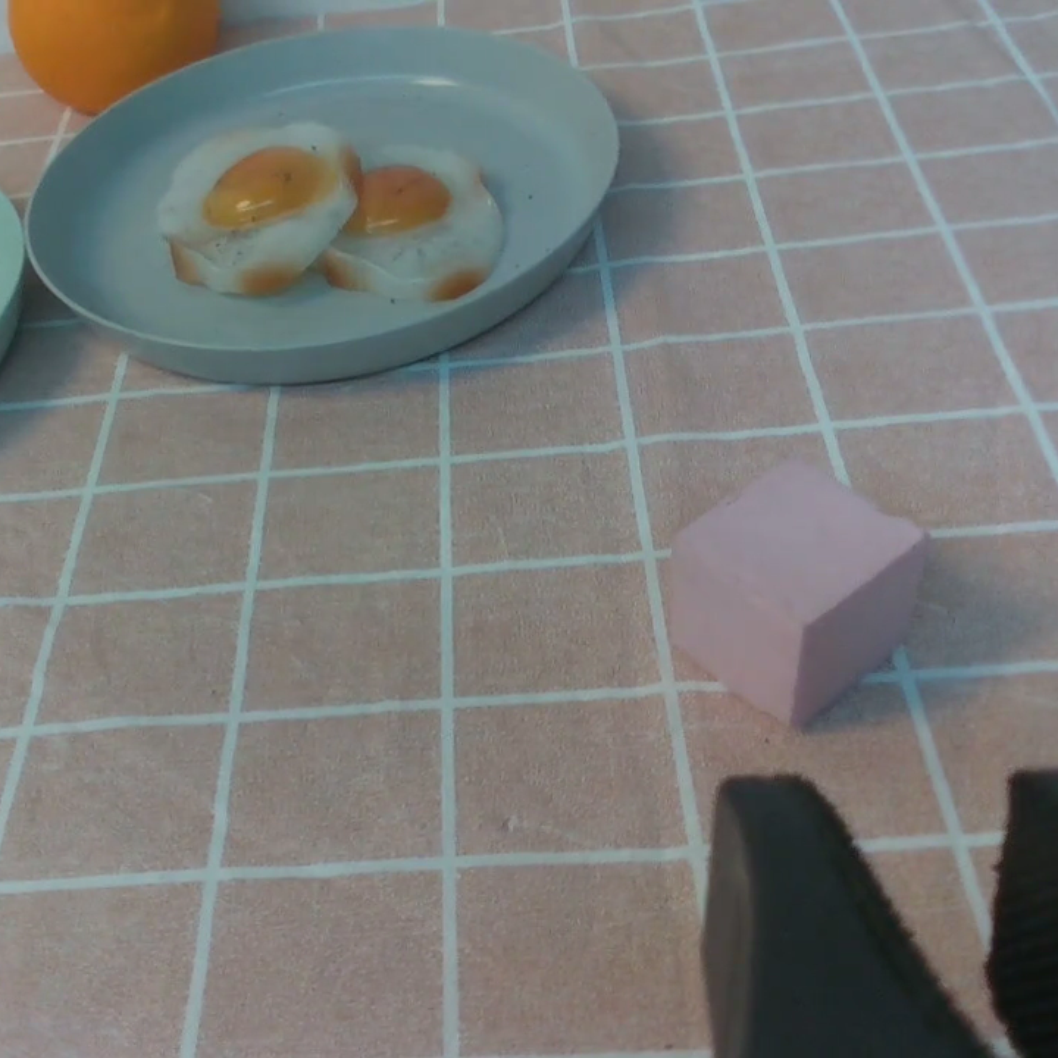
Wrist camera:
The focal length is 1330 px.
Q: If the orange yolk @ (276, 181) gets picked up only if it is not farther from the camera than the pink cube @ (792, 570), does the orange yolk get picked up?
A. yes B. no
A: B
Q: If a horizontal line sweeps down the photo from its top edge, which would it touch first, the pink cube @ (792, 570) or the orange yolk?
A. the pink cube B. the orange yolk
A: B
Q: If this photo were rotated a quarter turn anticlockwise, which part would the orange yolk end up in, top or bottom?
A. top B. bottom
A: B
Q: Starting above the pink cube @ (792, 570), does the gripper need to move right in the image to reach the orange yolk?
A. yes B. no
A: B
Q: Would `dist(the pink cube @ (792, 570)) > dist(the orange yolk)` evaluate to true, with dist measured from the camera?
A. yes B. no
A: B
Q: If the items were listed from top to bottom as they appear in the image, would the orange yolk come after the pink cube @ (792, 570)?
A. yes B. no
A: B
